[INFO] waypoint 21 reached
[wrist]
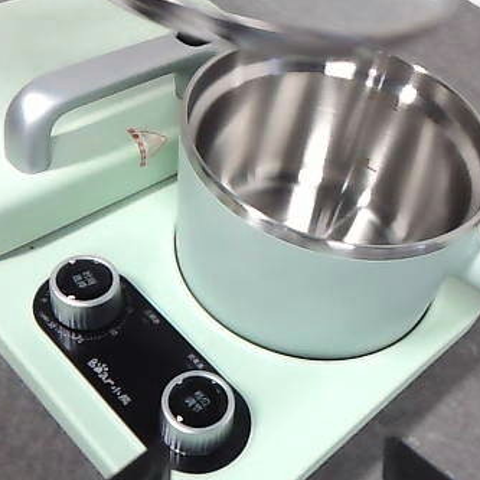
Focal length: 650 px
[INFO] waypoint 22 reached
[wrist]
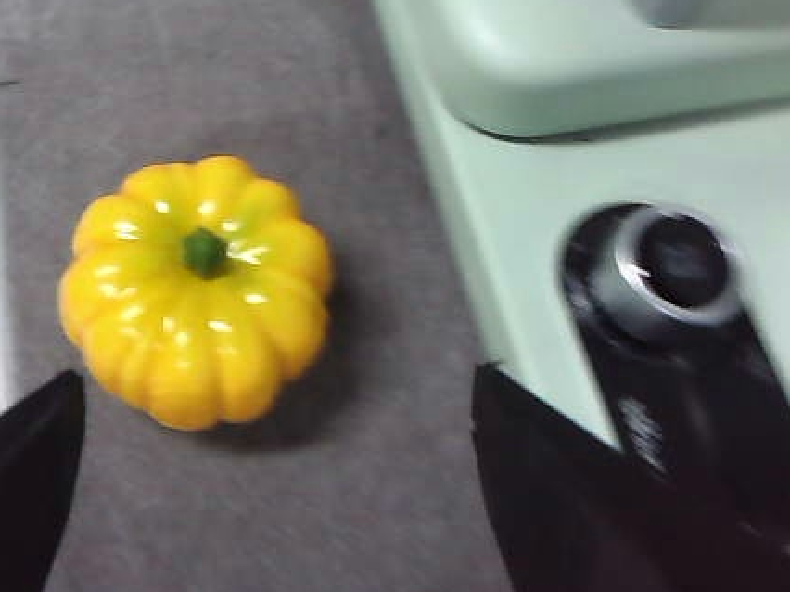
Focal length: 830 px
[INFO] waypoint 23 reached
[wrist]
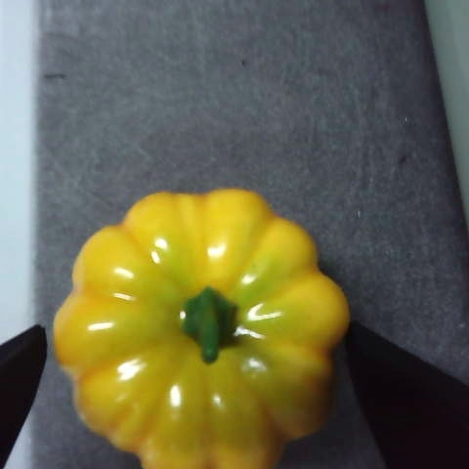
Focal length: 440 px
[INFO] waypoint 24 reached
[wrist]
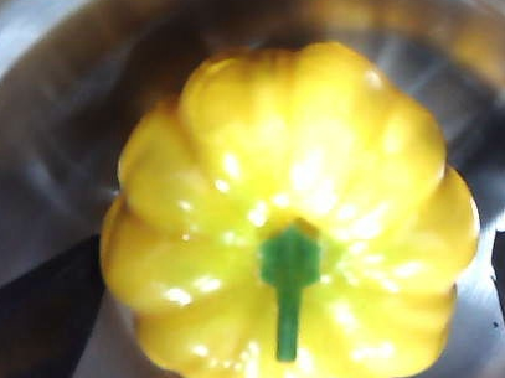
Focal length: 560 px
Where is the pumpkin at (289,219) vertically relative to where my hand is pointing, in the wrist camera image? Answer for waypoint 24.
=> Should be 0.020 m up.
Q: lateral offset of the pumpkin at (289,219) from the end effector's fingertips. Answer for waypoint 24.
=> 0.003 m to the left to line up with the pumpkin at (289,219).
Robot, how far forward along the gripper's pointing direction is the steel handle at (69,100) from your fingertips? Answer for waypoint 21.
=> About 0.229 m along the axis.
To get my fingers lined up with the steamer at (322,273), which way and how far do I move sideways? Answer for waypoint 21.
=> Just about 0.020 m to the right.
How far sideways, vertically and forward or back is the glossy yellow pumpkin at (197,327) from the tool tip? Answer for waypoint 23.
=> The glossy yellow pumpkin at (197,327) is 0.000 m to the left, 0.015 m up and 0.017 m back.
